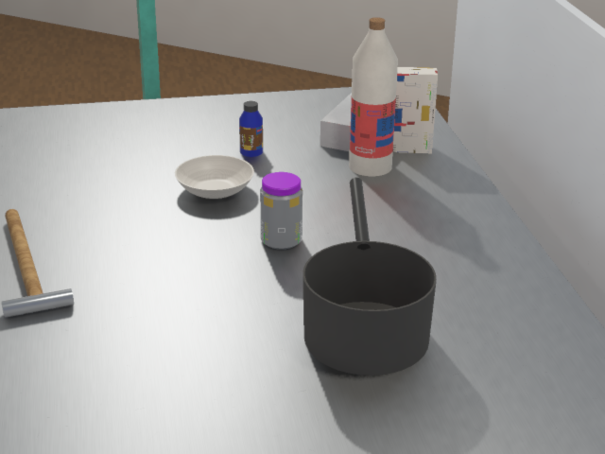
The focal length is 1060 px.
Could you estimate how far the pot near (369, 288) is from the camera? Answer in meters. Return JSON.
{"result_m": 1.71}

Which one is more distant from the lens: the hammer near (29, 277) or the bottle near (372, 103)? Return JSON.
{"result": "bottle"}

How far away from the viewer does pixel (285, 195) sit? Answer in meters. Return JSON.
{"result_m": 1.82}

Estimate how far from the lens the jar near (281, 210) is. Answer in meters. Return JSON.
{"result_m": 1.83}

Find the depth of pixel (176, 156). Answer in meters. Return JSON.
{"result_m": 2.20}

